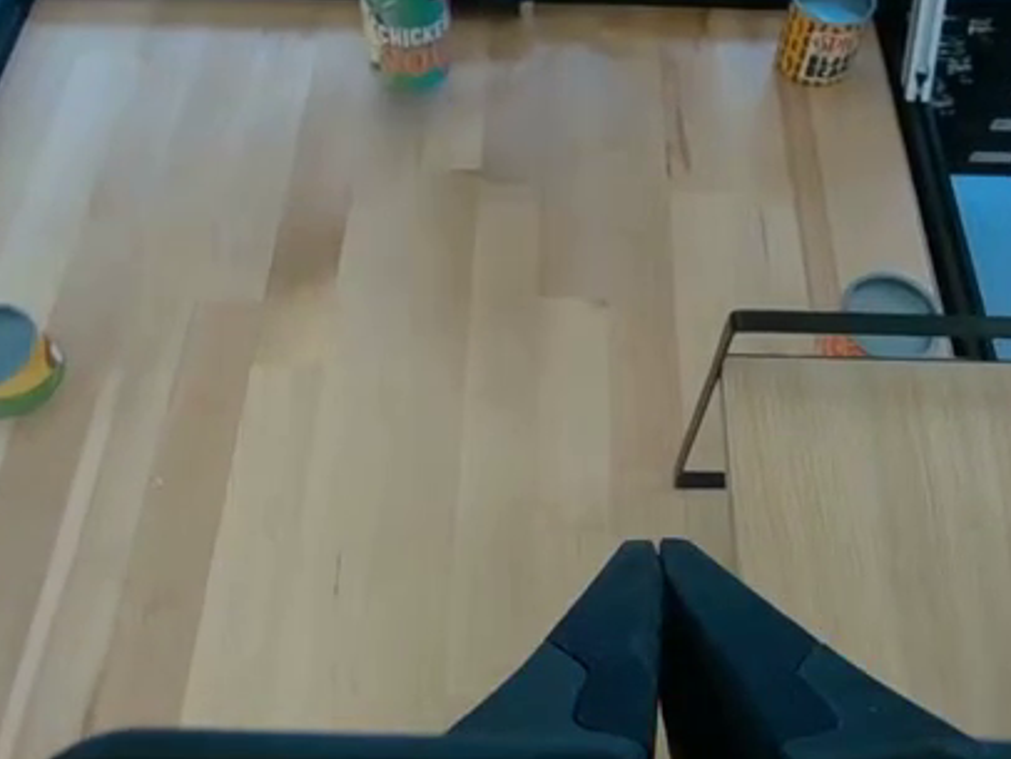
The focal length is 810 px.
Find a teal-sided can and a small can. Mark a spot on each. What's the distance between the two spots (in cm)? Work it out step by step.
Teal-sided can: pixel (394, 43), depth ≈ 60.4 cm
Small can: pixel (825, 38), depth ≈ 62.2 cm
Gap in the image plane ≈ 33.1 cm
Depth gap = 62.2 - 60.4 = 1.8 cm
Distance = sqrt(gap in the image plane^2 + depth gap^2) = sqrt(33.1^2 + 1.8^2) = 33.1 cm
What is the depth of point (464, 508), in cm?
49.0
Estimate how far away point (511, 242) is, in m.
0.579
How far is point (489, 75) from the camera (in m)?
0.652
